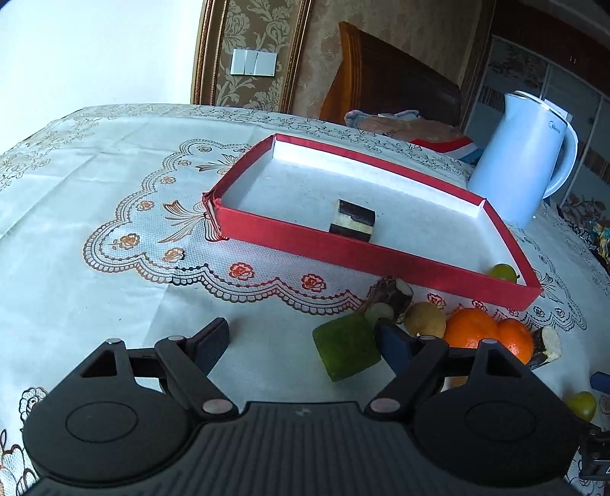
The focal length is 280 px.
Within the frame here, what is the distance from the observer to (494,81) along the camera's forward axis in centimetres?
246.7

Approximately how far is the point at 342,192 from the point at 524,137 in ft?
1.157

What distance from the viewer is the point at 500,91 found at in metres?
2.475

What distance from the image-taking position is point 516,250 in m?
0.269

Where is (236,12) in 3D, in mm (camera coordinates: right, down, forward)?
(-200, -744, 630)

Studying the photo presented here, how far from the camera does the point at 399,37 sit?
1.240 metres

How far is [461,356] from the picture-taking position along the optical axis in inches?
3.52

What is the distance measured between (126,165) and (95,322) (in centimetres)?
23.5

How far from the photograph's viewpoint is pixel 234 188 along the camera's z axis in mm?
257

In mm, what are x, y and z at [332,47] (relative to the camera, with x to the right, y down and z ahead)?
(138, -911, 1015)

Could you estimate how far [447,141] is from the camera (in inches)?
54.53

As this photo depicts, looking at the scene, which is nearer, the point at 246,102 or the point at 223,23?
the point at 223,23

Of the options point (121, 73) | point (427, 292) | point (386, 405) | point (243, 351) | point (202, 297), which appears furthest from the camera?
point (121, 73)

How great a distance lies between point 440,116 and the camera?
1.914 metres

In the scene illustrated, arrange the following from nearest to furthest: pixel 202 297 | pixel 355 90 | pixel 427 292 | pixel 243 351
pixel 243 351 < pixel 202 297 < pixel 427 292 < pixel 355 90

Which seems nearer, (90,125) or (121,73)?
(90,125)

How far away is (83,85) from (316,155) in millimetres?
765

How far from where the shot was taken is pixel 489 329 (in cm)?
16.2

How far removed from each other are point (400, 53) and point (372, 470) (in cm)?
178.4

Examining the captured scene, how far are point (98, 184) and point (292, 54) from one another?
0.925 meters

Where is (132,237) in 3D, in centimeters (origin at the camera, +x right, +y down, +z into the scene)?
(-14.0, -1.3, 20.7)

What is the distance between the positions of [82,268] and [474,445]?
0.791 ft

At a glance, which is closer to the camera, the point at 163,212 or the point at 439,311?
the point at 439,311
